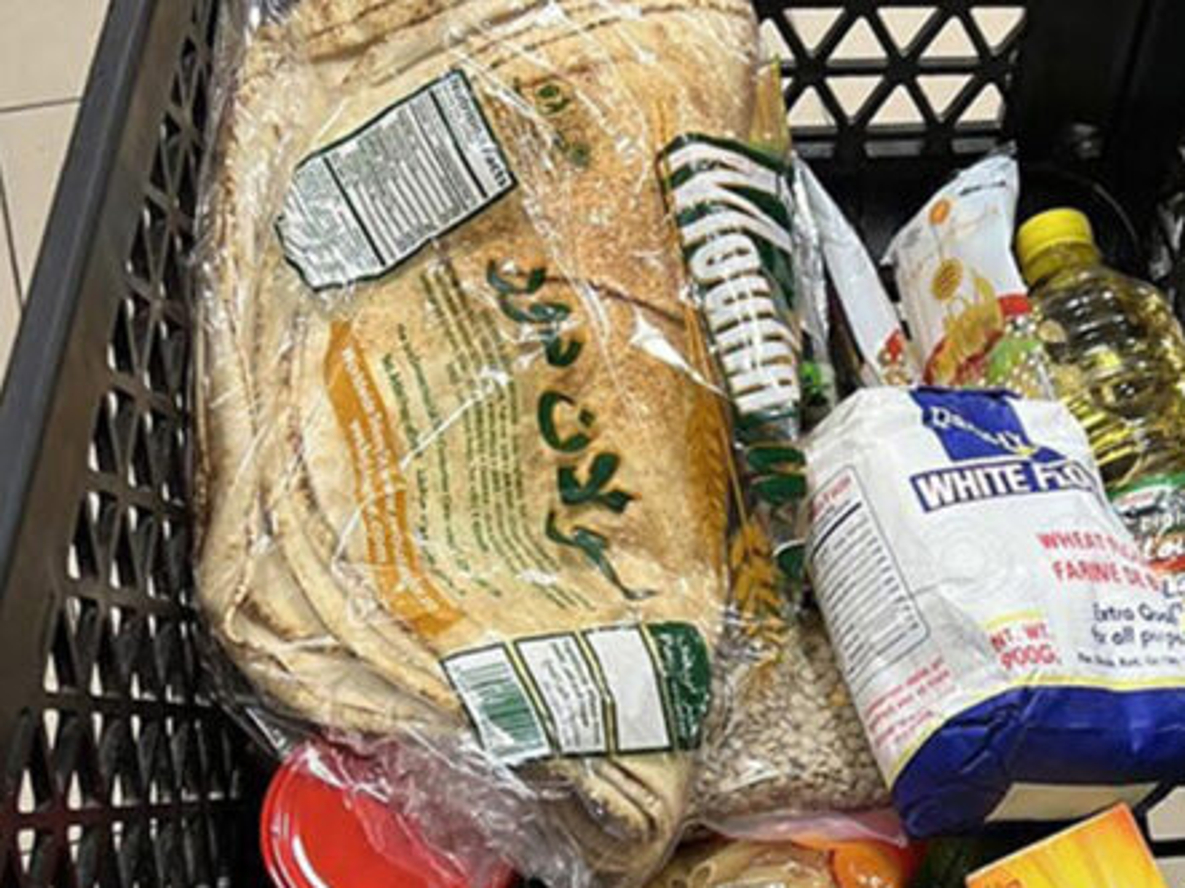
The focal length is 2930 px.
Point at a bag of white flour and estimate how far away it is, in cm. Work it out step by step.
Pixel: (996, 611)
Edges: (862, 391), (1108, 803)
Apparent size = sqrt((1108 - 862)^2 + (803 - 391)^2) = 480 px
Physical size: about 16.8 cm
Depth = focal length * physical size / apparent size = 2930 * 16.8 / 480 = 102.5 cm
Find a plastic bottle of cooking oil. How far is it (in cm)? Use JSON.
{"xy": [1148, 448], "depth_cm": 117.1}
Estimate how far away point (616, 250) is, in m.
1.047
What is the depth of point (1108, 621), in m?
1.028
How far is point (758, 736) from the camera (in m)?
1.060
